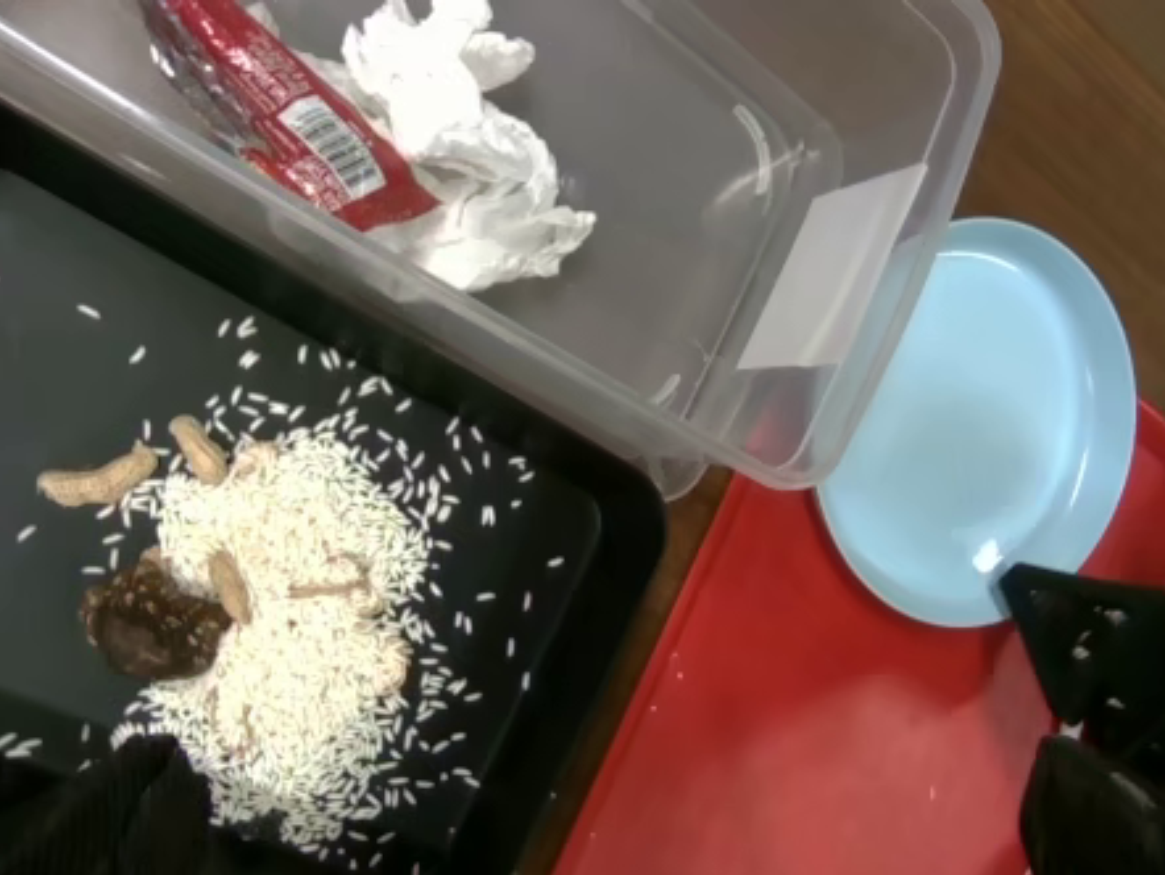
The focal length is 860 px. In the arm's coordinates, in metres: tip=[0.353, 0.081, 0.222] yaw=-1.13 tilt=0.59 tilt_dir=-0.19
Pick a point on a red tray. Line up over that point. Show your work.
Red tray: pixel (799, 818)
Spot straight below the gripper: (376, 576)
Gap right in the image ~ 0.186 m
Gap up in the image ~ -0.116 m
Image right, in the arm's axes = (cos(yaw), sin(yaw)) = (cos(-1.13), sin(-1.13)) = (0.427, -0.904)
Image up, in the arm's axes = (-sin(yaw), cos(yaw)) = (0.904, 0.427)
Move = gap right * image right + gap up * image up = 0.186 * (0.427, -0.904) + (-0.116) * (0.904, 0.427) = (-0.025, -0.218) m
New position = tip + move = (0.353, 0.081) + (-0.025, -0.218) = (0.328, -0.137) m
Length of the move = sqrt((-0.025)**2 + (-0.218)**2) = 0.219 m
Lined up to begin with (within 0.02 m)? 0.219 >= 0.02, so no
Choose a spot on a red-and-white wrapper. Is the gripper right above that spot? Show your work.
Red-and-white wrapper: pixel (278, 114)
Spot straight below the gripper: (376, 576)
Gap right in the image ~ -0.035 m
Gap up in the image ~ 0.141 m
Image right, in the arm's axes = (cos(yaw), sin(yaw)) = (cos(-1.13), sin(-1.13)) = (0.427, -0.904)
Image up, in the arm's axes = (-sin(yaw), cos(yaw)) = (0.904, 0.427)
Move = gap right * image right + gap up * image up = -0.035 * (0.427, -0.904) + 0.141 * (0.904, 0.427) = (0.113, 0.092) m
New position = tip + move = (0.353, 0.081) + (0.113, 0.092) = (0.466, 0.173) m
Length of the move = sqrt(0.113**2 + 0.092**2) = 0.146 m
Lined up (within 0.02 m)? 0.146 >= 0.02, so no
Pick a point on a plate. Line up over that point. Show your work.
Plate: pixel (973, 486)
Spot straight below the gripper: (376, 576)
Gap right in the image ~ 0.284 m
Gap up in the image ~ 0.035 m
Image right, in the arm's axes = (cos(yaw), sin(yaw)) = (cos(-1.13), sin(-1.13)) = (0.427, -0.904)
Image up, in the arm's axes = (-sin(yaw), cos(yaw)) = (0.904, 0.427)
Move = gap right * image right + gap up * image up = 0.284 * (0.427, -0.904) + 0.035 * (0.904, 0.427) = (0.153, -0.242) m
New position = tip + move = (0.353, 0.081) + (0.153, -0.242) = (0.506, -0.161) m
Length of the move = sqrt(0.153**2 + (-0.242)**2) = 0.286 m
Lined up to begin with (within 0.02 m)? 0.286 >= 0.02, so no
